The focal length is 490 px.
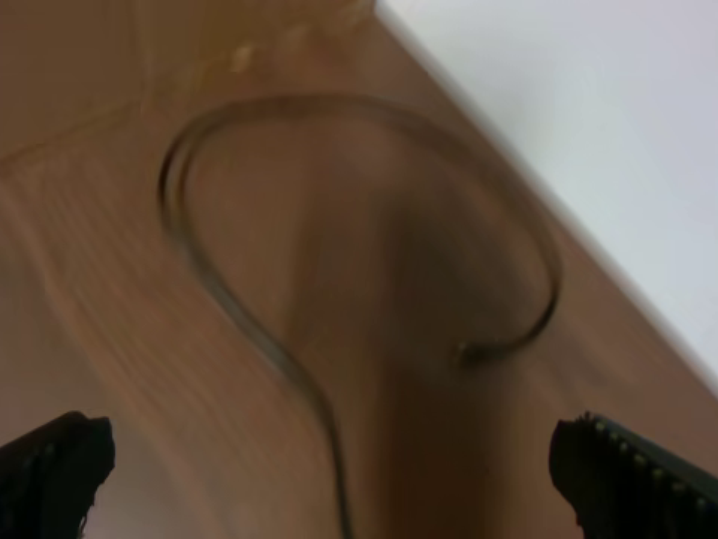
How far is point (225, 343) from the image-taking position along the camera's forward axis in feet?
1.006

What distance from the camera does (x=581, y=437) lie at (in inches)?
3.74

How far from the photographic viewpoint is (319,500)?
29.0cm

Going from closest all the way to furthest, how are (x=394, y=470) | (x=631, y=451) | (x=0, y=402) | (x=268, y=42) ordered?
(x=631, y=451)
(x=0, y=402)
(x=394, y=470)
(x=268, y=42)

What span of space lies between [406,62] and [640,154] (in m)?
0.212

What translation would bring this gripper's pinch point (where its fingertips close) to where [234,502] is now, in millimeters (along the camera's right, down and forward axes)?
(-67, 101, 181)

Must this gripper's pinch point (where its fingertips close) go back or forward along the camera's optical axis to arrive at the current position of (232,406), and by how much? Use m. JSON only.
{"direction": "forward", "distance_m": 0.200}

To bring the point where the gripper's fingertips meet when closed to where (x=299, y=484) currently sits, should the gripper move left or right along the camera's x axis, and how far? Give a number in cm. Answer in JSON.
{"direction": "left", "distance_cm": 3.0}

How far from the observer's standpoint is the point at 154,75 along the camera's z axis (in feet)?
1.067

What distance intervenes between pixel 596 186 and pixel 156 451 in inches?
13.94

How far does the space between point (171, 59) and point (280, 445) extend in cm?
26.4

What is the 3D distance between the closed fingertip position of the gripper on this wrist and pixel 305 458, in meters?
0.220

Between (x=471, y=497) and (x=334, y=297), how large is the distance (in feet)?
0.524

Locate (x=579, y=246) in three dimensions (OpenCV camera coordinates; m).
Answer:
(0.187, -0.020, 0.421)

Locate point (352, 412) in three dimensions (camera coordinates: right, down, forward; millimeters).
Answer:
(-5, 93, 316)

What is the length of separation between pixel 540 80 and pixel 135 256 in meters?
0.312

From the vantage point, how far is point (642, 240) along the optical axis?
369mm

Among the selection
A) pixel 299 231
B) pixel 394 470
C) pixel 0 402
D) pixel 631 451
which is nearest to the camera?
pixel 631 451

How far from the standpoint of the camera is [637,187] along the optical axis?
0.350 meters

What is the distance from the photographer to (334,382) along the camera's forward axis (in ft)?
1.046

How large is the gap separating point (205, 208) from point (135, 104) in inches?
3.52

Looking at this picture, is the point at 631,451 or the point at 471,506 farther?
the point at 471,506

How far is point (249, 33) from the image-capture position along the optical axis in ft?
1.162

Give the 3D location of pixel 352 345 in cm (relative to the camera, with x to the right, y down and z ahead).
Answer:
(-0.5, 5.1, 33.2)

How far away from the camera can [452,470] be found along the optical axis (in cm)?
32.2

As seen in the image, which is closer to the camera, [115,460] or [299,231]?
[115,460]
